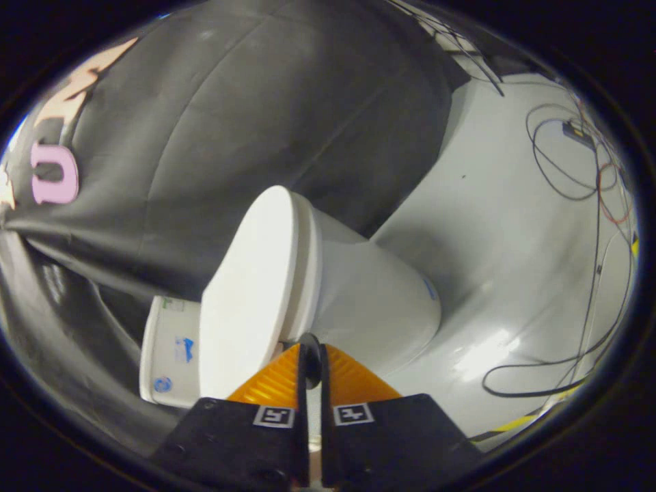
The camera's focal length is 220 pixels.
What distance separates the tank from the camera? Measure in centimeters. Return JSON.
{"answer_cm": 29.2}

